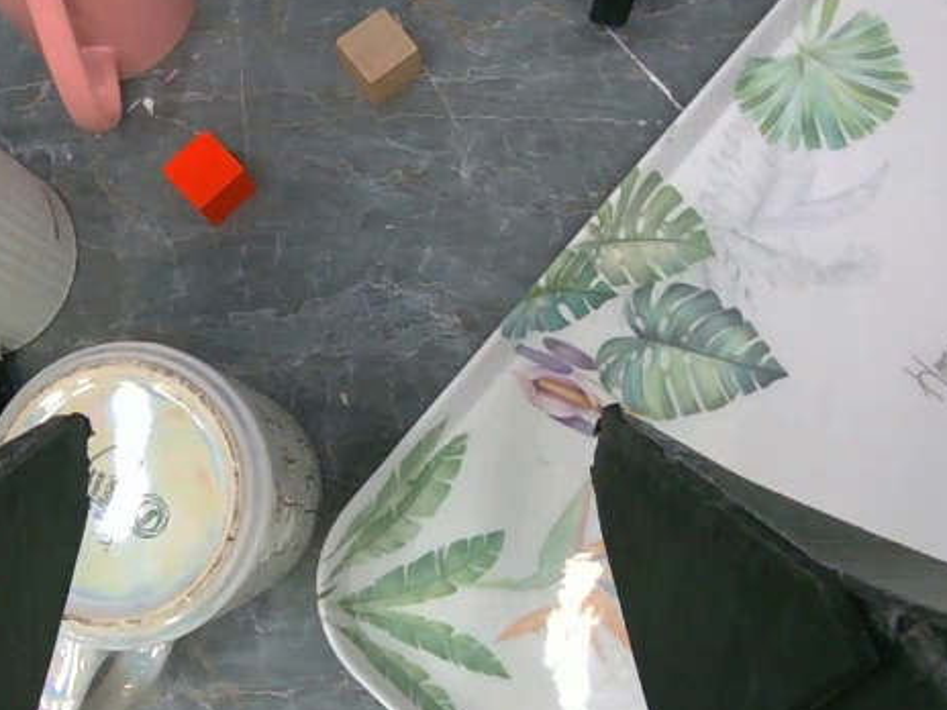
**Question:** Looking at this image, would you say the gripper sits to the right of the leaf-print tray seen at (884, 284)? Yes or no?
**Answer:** No.

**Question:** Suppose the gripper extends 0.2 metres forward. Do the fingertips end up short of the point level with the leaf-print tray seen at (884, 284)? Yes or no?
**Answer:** No.

